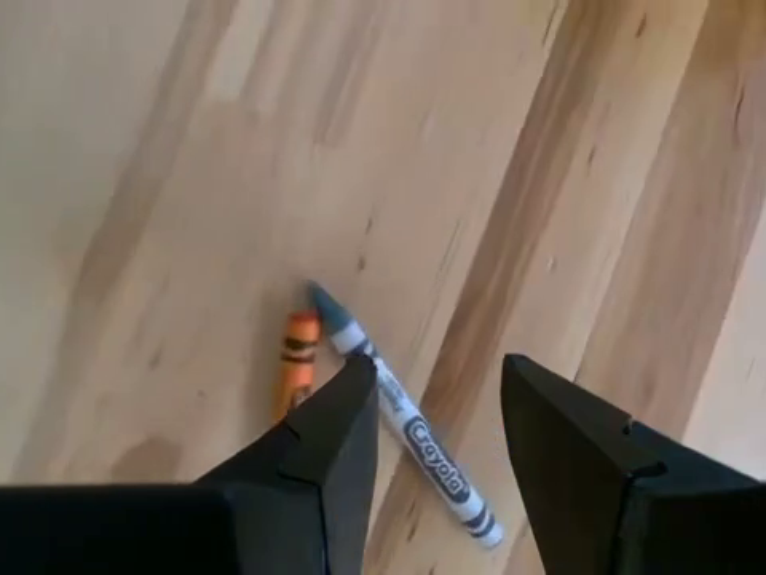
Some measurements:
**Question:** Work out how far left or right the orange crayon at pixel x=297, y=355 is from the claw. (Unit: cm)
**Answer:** From here, 3.7 cm left.

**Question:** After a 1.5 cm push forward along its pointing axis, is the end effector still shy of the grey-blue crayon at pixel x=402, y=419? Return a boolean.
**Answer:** true

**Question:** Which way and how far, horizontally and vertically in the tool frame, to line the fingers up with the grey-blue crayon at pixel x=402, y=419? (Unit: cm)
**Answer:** You'd move 0.9 cm left and 2.8 cm down.

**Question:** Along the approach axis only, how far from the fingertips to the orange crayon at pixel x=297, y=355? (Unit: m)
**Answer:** The orange crayon at pixel x=297, y=355: 0.026 m.

